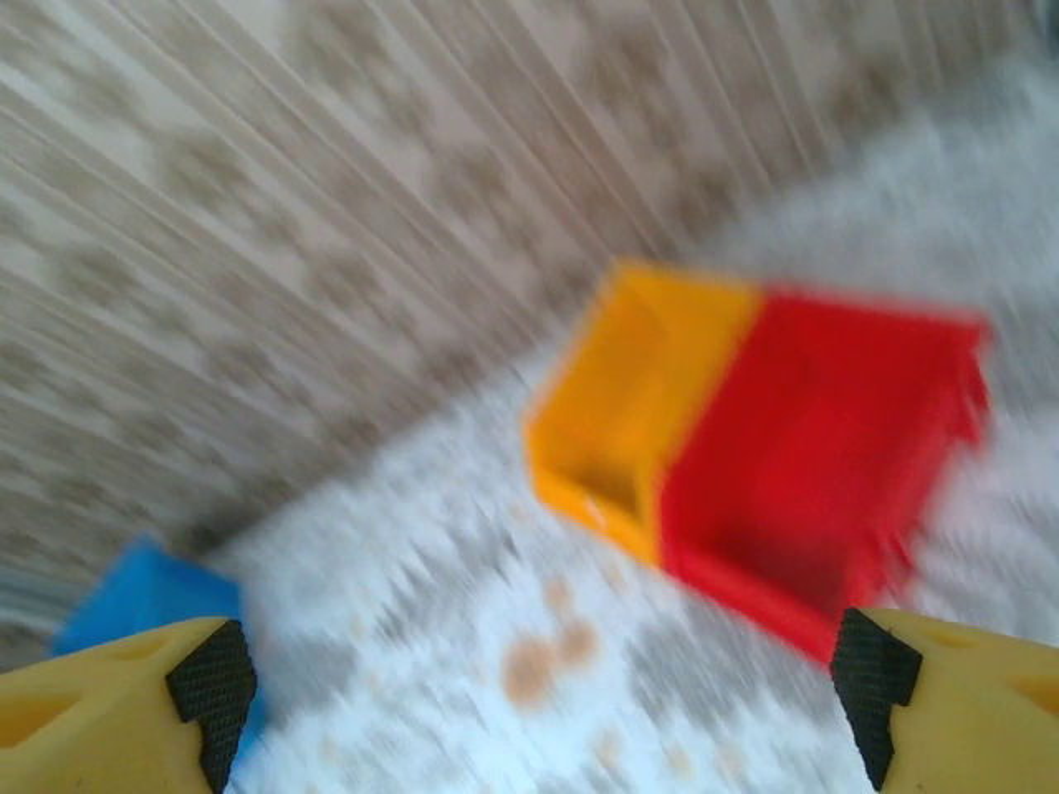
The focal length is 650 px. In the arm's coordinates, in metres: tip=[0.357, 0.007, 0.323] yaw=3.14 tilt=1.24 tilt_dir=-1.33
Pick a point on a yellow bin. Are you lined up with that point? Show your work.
Yellow bin: at (656, 348)
Spot straight below the gripper: below the picture
Error right in the picture ≈ -0.074 m
Error up in the picture ≈ 0.326 m
Picture right, in the arm's axes = (cos(yaw), sin(yaw)) = (cos(3.14), sin(3.14)) = (-1.000, 0.002)
Picture up, in the arm's axes = (-sin(yaw), cos(yaw)) = (-0.002, -1.000)
Move = error right * picture right + error up * picture up = -0.074 * (-1.000, 0.002) + 0.326 * (-0.002, -1.000) = (0.073, -0.326) m
New position = tip + move = (0.357, 0.007) + (0.073, -0.326) = (0.430, -0.319) m
Distance to move = sqrt(0.073^2 + (-0.326)^2) = 0.334 m
Lined up (within 0.02 m)? 0.334 >= 0.02, so no
